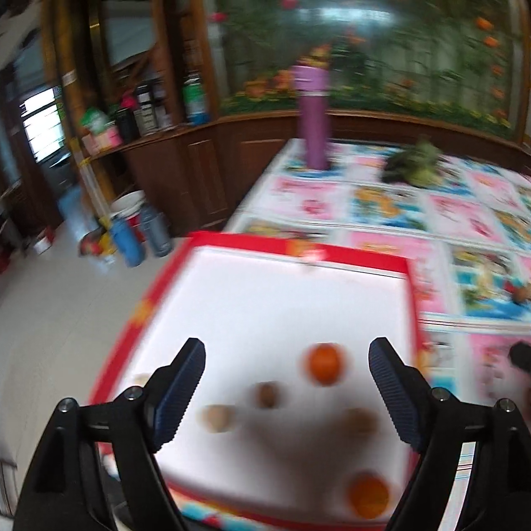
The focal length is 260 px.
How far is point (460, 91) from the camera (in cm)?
83.2
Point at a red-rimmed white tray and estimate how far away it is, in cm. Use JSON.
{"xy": [301, 249], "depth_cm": 26.9}
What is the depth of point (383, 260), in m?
0.26
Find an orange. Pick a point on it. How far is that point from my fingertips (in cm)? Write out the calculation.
Where the fingertips would meet: at (285, 342), depth ≈ 13.1 cm
Orange: at (324, 368), depth ≈ 16.9 cm
Ahead = object depth - fingertip depth = 16.9 - 13.1 = 3.8 cm
Right of the fingertips ≈ 2.7 cm
Down from the fingertips ≈ 3.0 cm
Straight-line distance = √(ahead² + right² + down²) = √(3.8² + 2.7² + 3.0²) = 5.5 cm
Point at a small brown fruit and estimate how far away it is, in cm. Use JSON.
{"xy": [268, 395], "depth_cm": 17.7}
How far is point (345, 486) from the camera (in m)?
0.13
